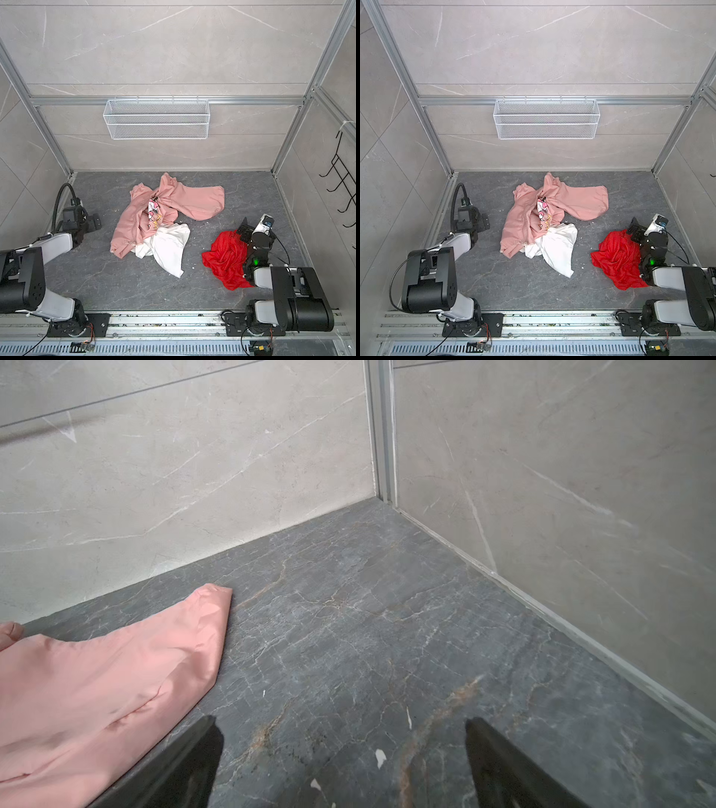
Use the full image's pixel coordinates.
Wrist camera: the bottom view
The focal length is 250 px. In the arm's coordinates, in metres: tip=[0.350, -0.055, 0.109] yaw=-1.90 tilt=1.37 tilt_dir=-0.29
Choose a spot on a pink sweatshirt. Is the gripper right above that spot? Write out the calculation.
Pink sweatshirt: pixel (97, 689)
Where the gripper would land: (370, 804)
Gap right in the image ≈ -0.270 m
Gap up in the image ≈ 0.097 m
Image right, in the arm's axes = (cos(yaw), sin(yaw)) = (cos(-1.90), sin(-1.90)) = (-0.323, -0.946)
Image up, in the arm's axes = (-sin(yaw), cos(yaw)) = (0.946, -0.323)
Move = gap right × image right + gap up × image up = -0.270 × (-0.323, -0.946) + 0.097 × (0.946, -0.323) = (0.179, 0.224) m
New position = tip + move = (0.350, -0.055) + (0.179, 0.224) = (0.529, 0.169) m
Length of the move = √(0.179² + 0.224²) = 0.287 m
Lined up (within 0.02 m)? 0.287 ≥ 0.02, so no
